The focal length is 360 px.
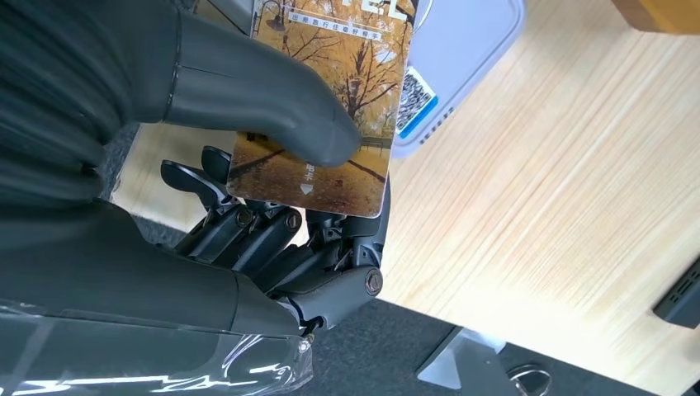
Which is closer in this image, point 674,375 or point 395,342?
point 674,375

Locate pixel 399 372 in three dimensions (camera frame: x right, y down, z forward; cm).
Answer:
(20.3, 68.8, 143.0)

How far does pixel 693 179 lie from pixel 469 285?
0.184 meters

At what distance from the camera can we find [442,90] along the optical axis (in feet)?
0.583

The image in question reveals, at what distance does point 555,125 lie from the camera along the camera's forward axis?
0.680 ft

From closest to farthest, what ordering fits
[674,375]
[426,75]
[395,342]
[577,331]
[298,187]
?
[298,187] < [426,75] < [577,331] < [674,375] < [395,342]

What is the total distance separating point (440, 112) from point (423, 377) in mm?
1476

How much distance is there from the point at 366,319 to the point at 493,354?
579 mm

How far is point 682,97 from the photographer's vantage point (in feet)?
0.728

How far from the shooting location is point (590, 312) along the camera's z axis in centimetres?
29.7

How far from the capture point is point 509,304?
26.6 cm

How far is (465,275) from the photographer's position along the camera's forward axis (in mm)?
240

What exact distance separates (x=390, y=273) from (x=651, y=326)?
290 mm

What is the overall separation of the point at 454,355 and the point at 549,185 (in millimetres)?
1361

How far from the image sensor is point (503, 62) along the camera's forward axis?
182mm

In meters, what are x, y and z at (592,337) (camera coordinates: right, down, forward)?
(0.218, 0.121, 0.315)

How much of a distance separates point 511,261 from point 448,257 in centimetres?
5.1

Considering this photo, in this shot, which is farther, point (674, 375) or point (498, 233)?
point (674, 375)

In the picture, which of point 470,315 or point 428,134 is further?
point 470,315

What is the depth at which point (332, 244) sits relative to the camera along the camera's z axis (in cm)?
13.8

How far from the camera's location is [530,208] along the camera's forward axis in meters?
0.230

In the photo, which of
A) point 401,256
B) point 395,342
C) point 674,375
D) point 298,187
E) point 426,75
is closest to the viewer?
point 298,187

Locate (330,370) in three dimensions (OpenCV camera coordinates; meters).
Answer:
(-0.068, 0.636, 1.336)
